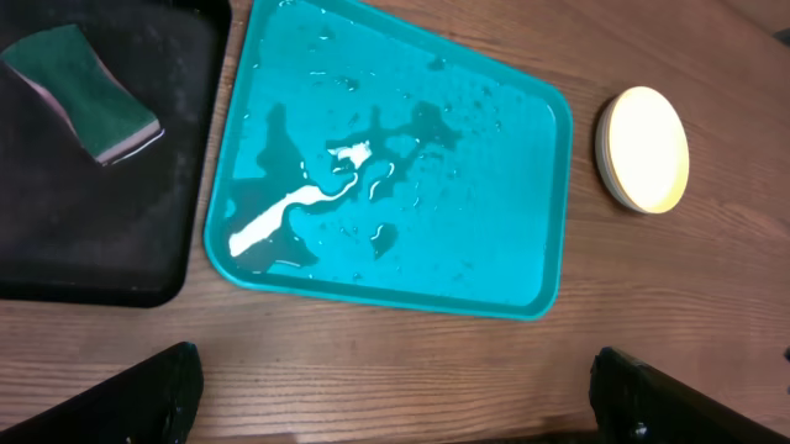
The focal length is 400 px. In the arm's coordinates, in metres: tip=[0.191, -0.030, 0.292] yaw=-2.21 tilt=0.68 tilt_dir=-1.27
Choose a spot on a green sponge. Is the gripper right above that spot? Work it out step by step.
Green sponge: at (53, 59)
Spot straight below the gripper: (254, 281)
Error right in the image ≈ -0.148 m
Error up in the image ≈ 0.164 m
Image right, in the arm's axes = (cos(yaw), sin(yaw)) = (cos(-2.21), sin(-2.21)) = (-0.597, -0.803)
Image up, in the arm's axes = (-sin(yaw), cos(yaw)) = (0.803, -0.597)
Move = error right × image right + error up × image up = -0.148 × (-0.597, -0.803) + 0.164 × (0.803, -0.597) = (0.220, 0.021) m
Goal = tip + move = (0.191, -0.030) + (0.220, 0.021) = (0.411, -0.009) m
Length of the move = √(0.220² + 0.021²) = 0.221 m
Lined up (within 0.02 m)? 0.221 ≥ 0.02, so no
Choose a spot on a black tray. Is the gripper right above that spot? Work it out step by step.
Black tray: at (96, 220)
Spot straight below the gripper: (254, 281)
Error right in the image ≈ -0.121 m
Error up in the image ≈ 0.049 m
Image right, in the arm's axes = (cos(yaw), sin(yaw)) = (cos(-2.21), sin(-2.21)) = (-0.597, -0.803)
Image up, in the arm's axes = (-sin(yaw), cos(yaw)) = (0.803, -0.597)
Move = error right × image right + error up × image up = -0.121 × (-0.597, -0.803) + 0.049 × (0.803, -0.597) = (0.112, 0.068) m
Goal = tip + move = (0.191, -0.030) + (0.112, 0.068) = (0.303, 0.038) m
Length of the move = √(0.112² + 0.068²) = 0.131 m
Lined up (within 0.02 m)? 0.131 ≥ 0.02, so no
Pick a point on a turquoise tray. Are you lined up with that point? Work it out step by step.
Turquoise tray: at (390, 196)
Spot straight below the gripper: (254, 281)
Error right in the image ≈ 0.136 m
Error up in the image ≈ 0.086 m
Image right, in the arm's axes = (cos(yaw), sin(yaw)) = (cos(-2.21), sin(-2.21)) = (-0.597, -0.803)
Image up, in the arm's axes = (-sin(yaw), cos(yaw)) = (0.803, -0.597)
Move = error right × image right + error up × image up = 0.136 × (-0.597, -0.803) + 0.086 × (0.803, -0.597) = (-0.012, -0.161) m
Goal = tip + move = (0.191, -0.030) + (-0.012, -0.161) = (0.179, -0.191) m
Length of the move = √((-0.012)² + (-0.161)²) = 0.161 m
Lined up (within 0.02 m)? 0.161 ≥ 0.02, so no
